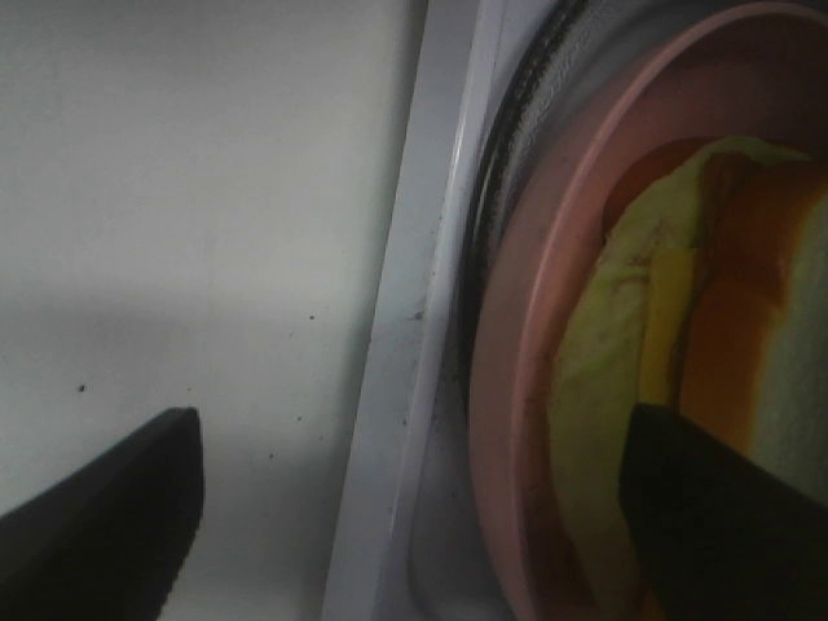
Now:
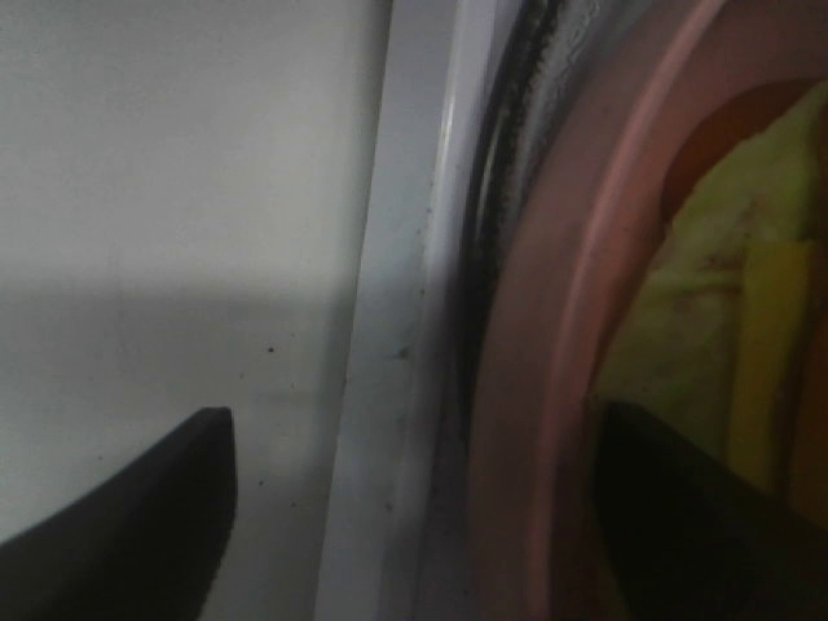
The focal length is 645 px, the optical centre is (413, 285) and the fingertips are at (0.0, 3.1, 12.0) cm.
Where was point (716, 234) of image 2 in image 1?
[637, 242]
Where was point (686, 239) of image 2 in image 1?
[619, 245]
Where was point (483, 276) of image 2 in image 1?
[478, 264]
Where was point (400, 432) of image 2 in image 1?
[414, 370]
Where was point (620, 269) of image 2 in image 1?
[574, 264]
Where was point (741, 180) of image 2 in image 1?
[654, 206]
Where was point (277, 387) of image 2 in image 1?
[315, 346]
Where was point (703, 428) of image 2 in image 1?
[624, 375]
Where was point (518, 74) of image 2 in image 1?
[505, 129]
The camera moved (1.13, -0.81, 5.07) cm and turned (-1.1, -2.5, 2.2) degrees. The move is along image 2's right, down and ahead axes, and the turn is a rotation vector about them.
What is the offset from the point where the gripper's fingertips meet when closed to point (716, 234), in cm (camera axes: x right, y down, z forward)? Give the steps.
Same point in image 1: (637, 242)
Lens distortion: small
Without the rotation = (637, 242) rotated by (1.1, 2.5, -2.2) degrees = (667, 219)
Shift in x = 667 - 716 = -49 px
Pixels from centre = 667 - 413 = 254 px
Depth = (focal length * move right - pixels from centre * move ahead) / shift = (645 * 1.13 - 254 * 5.07) / (-49) = (728.85 - 1287.78) / (-49) = -558.93 / (-49) = 11.4 cm
Right of the camera = (x - centre x) * depth / focal length = (716 - 413) * 11.4 / 645 = 5.4 cm
Down from the camera = (y - centre y) * depth / focal length = (234 - 285) * 11.4 / 645 = -0.9 cm
Offset = (right, down, depth) - fingertips = (5.4, -0.9, 11.4) - (0.0, 3.1, 12.0) = (5.4, -4.0, -0.6) cm
Between the fingers? no
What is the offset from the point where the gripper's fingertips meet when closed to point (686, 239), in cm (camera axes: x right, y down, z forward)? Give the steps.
Same point in image 1: (619, 245)
Lens distortion: small
Without the rotation = (619, 245) rotated by (1.1, 2.5, -2.2) degrees = (649, 223)
Shift in x = 649 - 686 = -37 px
Pixels from centre = 649 - 413 = 236 px
Depth = (focal length * move right - pixels from centre * move ahead) / shift = (645 * 1.13 - 236 * 5.07) / (-37) = (728.85 - 1196.52) / (-37) = -467.67 / (-37) = 12.6 cm
Right of the camera = (x - centre x) * depth / focal length = (686 - 413) * 12.6 / 645 = 5.3 cm
Down from the camera = (y - centre y) * depth / focal length = (239 - 285) * 12.6 / 645 = -0.9 cm
Offset = (right, down, depth) - fingertips = (5.3, -0.9, 12.6) - (0.0, 3.1, 12.0) = (5.3, -4.0, 0.6) cm
Between the fingers? no
